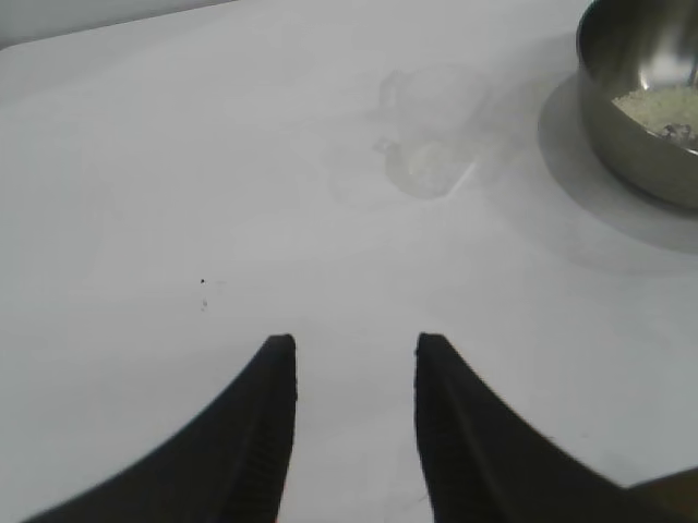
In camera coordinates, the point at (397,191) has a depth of 17.3 inches.
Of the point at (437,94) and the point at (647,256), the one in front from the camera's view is the point at (647,256).
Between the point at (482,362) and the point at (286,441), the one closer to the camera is the point at (286,441).
